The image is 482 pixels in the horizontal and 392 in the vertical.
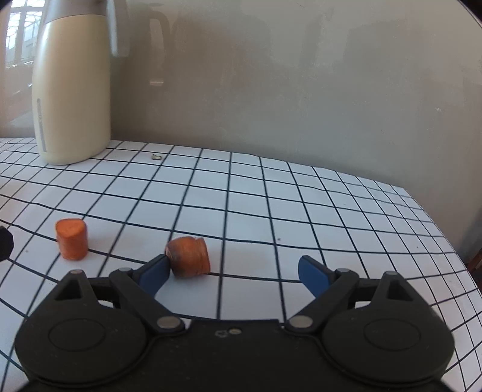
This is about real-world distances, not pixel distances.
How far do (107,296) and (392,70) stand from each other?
48.9 centimetres

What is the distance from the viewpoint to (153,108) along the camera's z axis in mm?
342

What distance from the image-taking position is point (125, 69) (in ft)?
0.98

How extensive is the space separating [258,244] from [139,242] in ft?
0.35

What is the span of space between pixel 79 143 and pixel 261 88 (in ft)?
0.95

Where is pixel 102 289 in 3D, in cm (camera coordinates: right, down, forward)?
(-5.4, 3.4, 7.4)

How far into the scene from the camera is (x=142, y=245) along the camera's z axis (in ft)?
0.58

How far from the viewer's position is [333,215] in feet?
0.87

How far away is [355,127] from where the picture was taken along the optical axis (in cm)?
35.2

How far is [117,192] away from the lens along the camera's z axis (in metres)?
0.23

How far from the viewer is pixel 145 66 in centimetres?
30.0

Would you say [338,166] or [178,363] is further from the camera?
[338,166]

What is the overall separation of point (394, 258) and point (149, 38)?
0.47 metres

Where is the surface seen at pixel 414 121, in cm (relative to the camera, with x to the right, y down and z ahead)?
(36.8, -17.3, 33.0)

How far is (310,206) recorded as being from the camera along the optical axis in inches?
10.67

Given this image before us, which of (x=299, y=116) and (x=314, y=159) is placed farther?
(x=314, y=159)

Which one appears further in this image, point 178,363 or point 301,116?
point 301,116
